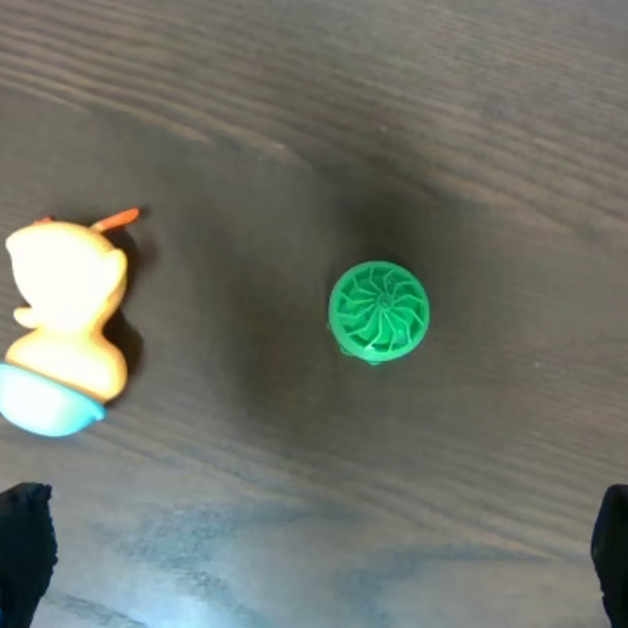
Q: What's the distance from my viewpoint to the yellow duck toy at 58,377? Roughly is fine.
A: 25 cm
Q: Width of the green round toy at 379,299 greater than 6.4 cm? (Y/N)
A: N
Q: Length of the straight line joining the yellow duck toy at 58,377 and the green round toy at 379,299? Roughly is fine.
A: 15 cm
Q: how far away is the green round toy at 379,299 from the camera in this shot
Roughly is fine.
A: 29 cm
